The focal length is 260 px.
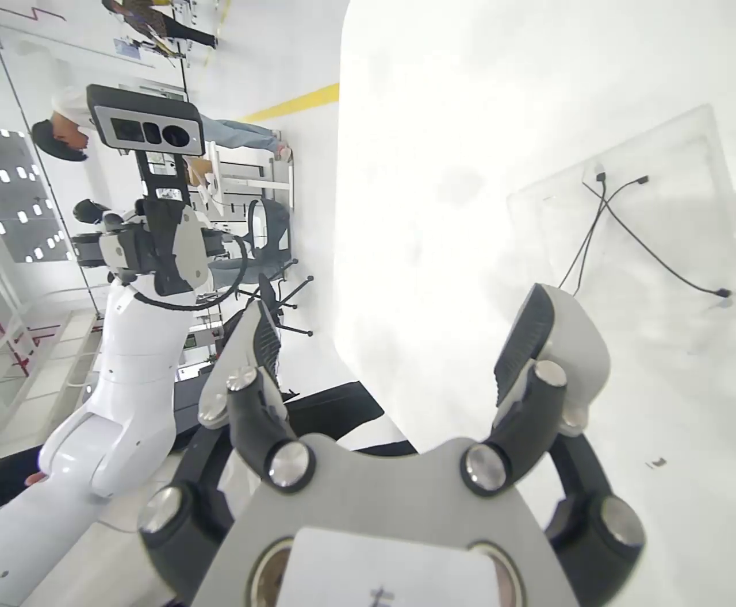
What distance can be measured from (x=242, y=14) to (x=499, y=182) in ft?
15.006

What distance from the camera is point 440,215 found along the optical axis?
277 millimetres

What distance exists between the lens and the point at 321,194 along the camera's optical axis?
7.082 feet

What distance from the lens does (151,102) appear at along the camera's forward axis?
0.662 ft

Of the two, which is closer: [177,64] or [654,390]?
[654,390]

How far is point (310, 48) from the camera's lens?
1919 millimetres

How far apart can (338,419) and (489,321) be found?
66.6cm

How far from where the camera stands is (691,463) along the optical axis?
0.488 feet

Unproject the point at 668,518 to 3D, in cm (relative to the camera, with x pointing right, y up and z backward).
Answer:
(17.6, -14.8, -15.9)

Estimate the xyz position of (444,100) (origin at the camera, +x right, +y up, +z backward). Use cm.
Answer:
(5.4, 18.3, -25.6)

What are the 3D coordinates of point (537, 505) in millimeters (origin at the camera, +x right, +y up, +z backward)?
(132, -198, -228)

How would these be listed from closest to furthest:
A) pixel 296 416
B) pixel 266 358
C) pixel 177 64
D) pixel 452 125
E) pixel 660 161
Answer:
pixel 266 358 → pixel 660 161 → pixel 452 125 → pixel 296 416 → pixel 177 64

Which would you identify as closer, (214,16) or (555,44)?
(555,44)

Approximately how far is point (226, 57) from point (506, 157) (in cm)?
561.7

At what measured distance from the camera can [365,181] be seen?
38.0cm

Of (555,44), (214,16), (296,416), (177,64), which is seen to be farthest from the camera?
(177,64)

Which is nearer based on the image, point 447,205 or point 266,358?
point 266,358

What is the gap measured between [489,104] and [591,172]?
0.106 meters

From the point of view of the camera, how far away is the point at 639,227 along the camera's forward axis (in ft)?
0.508

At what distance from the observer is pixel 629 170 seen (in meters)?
0.155

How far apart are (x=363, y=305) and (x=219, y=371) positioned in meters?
0.342

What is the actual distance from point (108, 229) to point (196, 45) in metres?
6.550

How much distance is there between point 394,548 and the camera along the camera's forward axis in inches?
1.85
